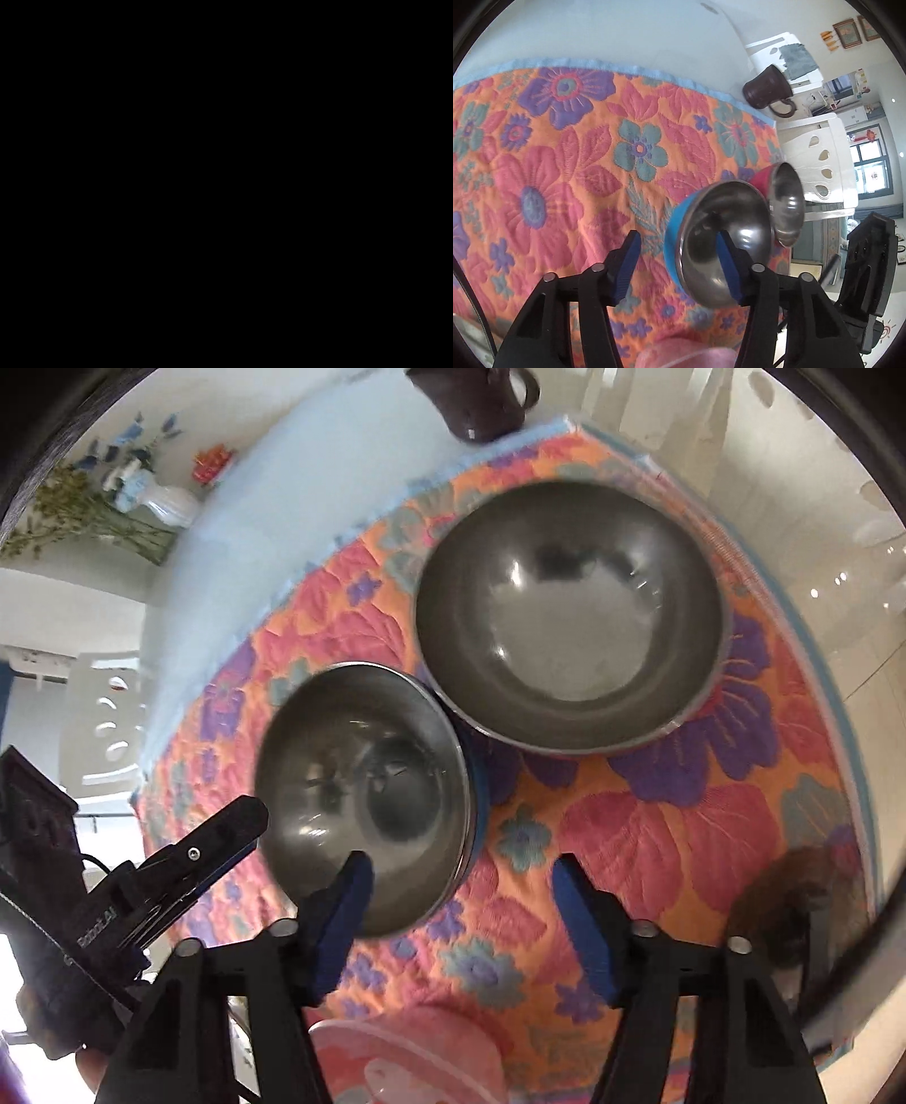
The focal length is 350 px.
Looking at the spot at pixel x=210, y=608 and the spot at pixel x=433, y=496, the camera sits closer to the spot at pixel x=433, y=496.
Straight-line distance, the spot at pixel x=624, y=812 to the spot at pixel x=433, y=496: 24 cm.
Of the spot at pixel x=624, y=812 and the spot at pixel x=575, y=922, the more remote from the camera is the spot at pixel x=624, y=812.
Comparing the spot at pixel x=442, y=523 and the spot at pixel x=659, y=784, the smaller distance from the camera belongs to the spot at pixel x=659, y=784.
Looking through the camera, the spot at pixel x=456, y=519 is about 12 cm away.
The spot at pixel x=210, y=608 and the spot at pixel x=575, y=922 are 49 cm apart.
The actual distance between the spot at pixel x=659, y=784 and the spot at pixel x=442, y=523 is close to 21 cm.
